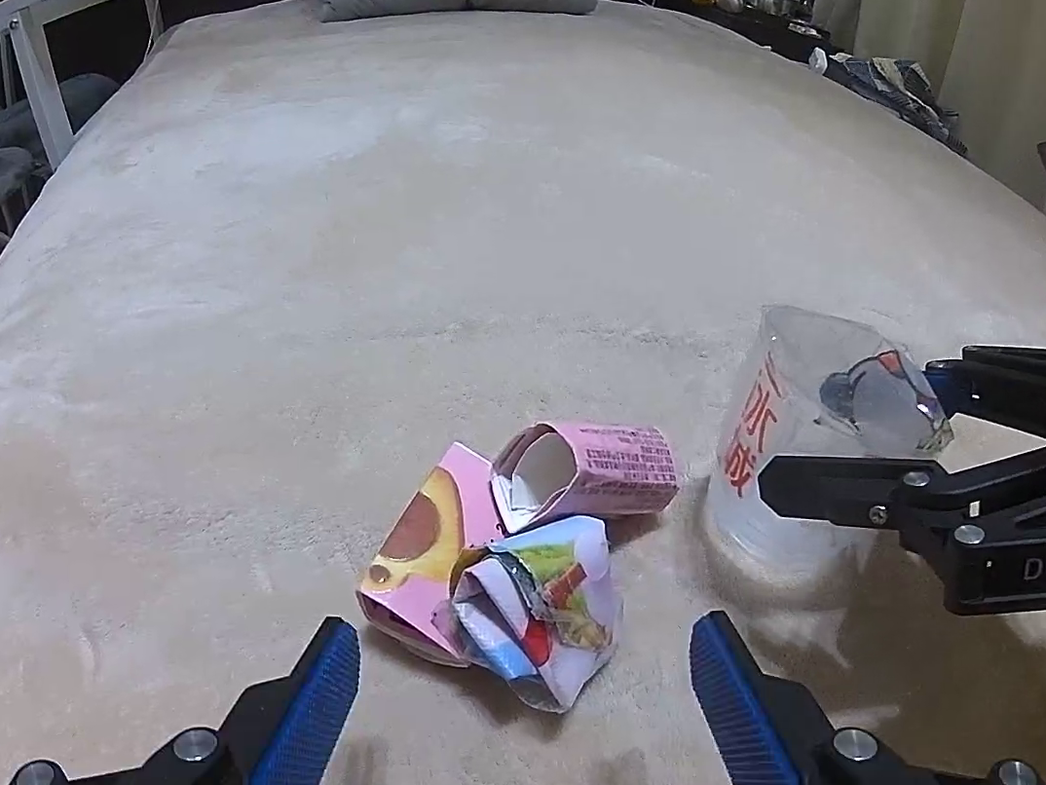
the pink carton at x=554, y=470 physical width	2.7 centimeters.
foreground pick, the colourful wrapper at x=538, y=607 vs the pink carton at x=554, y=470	The colourful wrapper.
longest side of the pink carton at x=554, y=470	6.1 centimeters.
